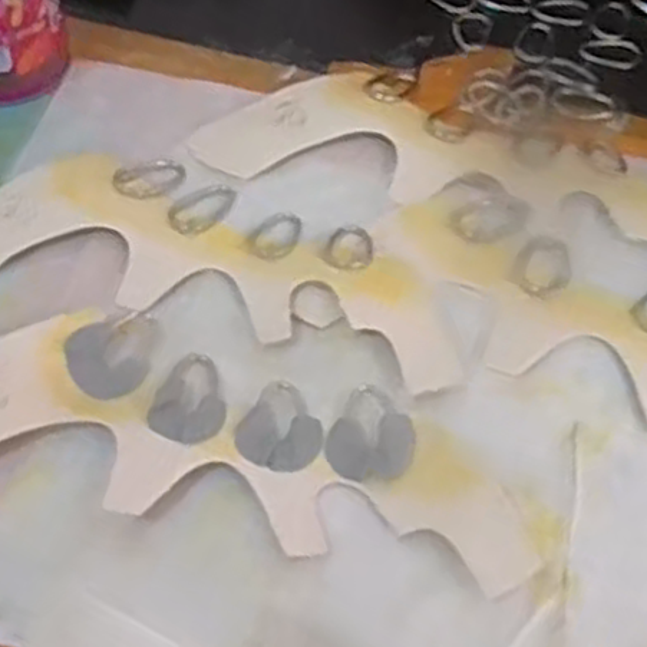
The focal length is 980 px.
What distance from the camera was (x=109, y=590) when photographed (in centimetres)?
32.9

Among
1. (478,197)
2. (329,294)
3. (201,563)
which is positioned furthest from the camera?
(478,197)

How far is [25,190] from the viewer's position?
0.424 metres

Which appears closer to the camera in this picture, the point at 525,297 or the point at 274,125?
the point at 525,297

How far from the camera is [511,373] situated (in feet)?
1.265

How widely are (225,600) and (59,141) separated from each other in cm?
23.3

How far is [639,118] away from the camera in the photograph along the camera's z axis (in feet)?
1.565

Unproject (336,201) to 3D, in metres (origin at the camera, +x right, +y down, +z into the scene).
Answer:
(0.005, -0.054, 0.432)

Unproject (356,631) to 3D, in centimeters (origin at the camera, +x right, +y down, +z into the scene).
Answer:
(1.0, 10.0, 32.9)

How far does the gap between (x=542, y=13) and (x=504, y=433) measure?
0.255 metres

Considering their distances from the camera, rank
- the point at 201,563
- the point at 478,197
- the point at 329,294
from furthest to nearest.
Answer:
the point at 478,197, the point at 329,294, the point at 201,563

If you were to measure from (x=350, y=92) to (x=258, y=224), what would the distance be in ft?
0.297

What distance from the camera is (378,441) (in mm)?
361

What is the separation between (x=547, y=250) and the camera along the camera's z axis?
42.2cm

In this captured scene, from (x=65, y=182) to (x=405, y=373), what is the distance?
17.4 cm

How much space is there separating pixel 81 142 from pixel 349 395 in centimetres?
18.6

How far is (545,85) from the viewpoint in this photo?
1.597 feet

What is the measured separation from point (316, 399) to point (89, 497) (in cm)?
9.1

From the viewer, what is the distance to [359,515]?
13.71 inches

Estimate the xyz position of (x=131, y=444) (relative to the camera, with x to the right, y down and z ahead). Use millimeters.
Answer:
(-69, 44, 350)

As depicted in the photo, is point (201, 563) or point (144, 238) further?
point (144, 238)

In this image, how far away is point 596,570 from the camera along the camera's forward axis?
1.142ft
